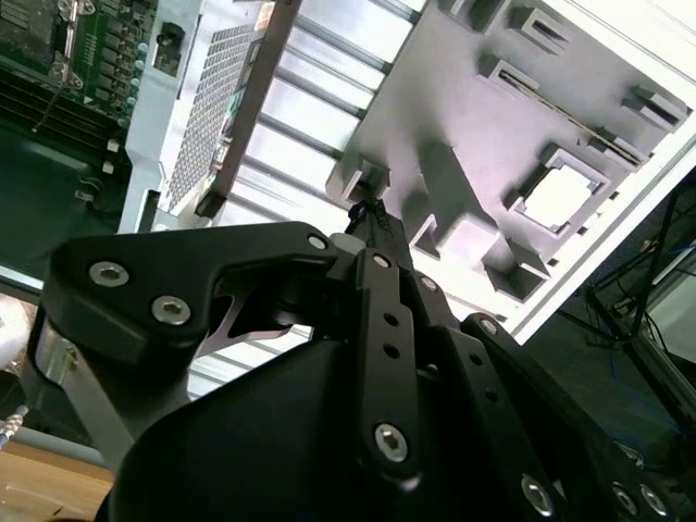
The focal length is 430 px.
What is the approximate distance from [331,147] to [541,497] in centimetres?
33.0

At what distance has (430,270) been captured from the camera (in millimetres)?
425

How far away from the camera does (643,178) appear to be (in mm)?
369

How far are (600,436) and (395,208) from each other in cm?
30.6

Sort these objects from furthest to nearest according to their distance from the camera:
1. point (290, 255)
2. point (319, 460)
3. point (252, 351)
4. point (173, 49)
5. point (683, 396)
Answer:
point (683, 396)
point (252, 351)
point (173, 49)
point (290, 255)
point (319, 460)

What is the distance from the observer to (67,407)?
83 millimetres

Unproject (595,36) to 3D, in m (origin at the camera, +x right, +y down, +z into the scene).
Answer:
(0.181, -0.161, 0.310)

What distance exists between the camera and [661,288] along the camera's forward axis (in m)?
1.267

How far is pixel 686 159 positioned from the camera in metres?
0.358

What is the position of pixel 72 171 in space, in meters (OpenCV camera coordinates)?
(-0.226, -0.071, 0.352)

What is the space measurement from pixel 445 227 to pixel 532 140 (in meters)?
0.160

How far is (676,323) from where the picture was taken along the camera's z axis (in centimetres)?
133.0

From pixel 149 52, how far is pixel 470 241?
181 mm

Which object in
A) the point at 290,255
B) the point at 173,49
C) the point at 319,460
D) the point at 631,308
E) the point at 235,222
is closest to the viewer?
the point at 319,460

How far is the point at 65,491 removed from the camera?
868 millimetres

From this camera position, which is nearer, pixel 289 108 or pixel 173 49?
pixel 173 49

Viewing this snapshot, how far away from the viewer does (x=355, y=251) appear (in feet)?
0.441

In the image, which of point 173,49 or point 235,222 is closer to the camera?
point 173,49

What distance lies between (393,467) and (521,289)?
368 mm

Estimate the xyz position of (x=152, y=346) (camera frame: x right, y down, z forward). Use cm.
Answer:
(-3.1, 1.4, 7.0)

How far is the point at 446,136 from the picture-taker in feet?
1.149

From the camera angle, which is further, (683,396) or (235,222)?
(683,396)

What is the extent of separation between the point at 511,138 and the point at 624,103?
0.280 ft
